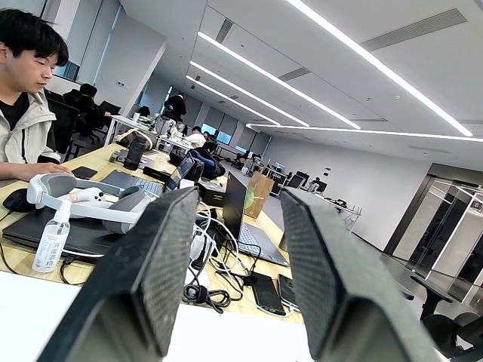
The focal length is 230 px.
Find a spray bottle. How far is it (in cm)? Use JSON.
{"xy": [53, 238], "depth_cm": 41.2}
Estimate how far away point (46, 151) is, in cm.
99.7
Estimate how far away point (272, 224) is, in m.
1.535
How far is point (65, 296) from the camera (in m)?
0.387
